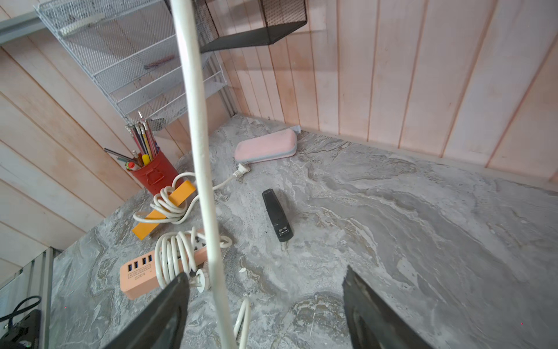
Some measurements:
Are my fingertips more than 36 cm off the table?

no

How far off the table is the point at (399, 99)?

9 cm

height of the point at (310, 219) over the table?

0 cm

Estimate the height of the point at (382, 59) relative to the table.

16 cm

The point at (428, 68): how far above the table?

14 cm

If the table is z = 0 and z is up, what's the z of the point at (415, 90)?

10 cm

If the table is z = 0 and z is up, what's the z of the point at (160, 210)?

6 cm

